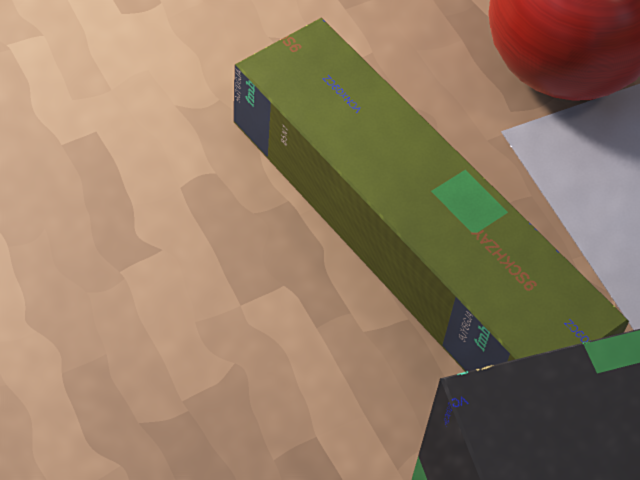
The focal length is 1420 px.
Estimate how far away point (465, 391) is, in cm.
35.4
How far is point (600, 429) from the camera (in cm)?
35.0
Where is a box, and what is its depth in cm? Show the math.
Position in the image: (413, 205)
Edges: (365, 263), (466, 160)
Apparent size = √((466 - 365)² + (263 - 160)²) = 144 px
Actual size ≈ 5.6 cm
Depth = focal length × actual size / apparent size = 1420 × 5.6 / 144 = 55.2 cm
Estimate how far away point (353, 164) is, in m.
0.539
